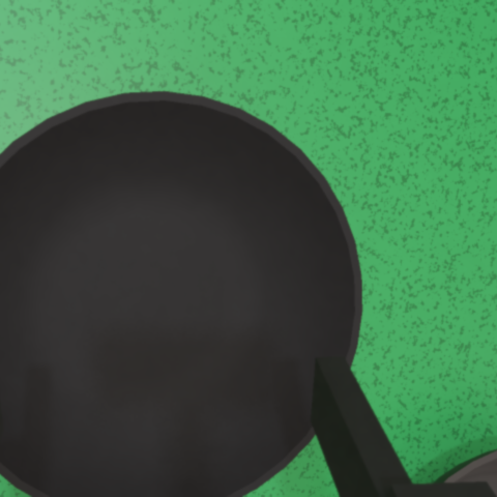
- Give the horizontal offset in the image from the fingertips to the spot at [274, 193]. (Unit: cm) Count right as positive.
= +4.4
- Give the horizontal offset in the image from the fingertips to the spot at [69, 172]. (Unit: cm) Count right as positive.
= -2.9
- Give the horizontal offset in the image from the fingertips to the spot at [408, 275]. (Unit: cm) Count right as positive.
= +10.7
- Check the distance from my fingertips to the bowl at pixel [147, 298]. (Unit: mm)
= 78
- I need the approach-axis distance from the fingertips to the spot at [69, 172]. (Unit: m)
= 0.074
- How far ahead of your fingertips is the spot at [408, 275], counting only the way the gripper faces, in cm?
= 10.1
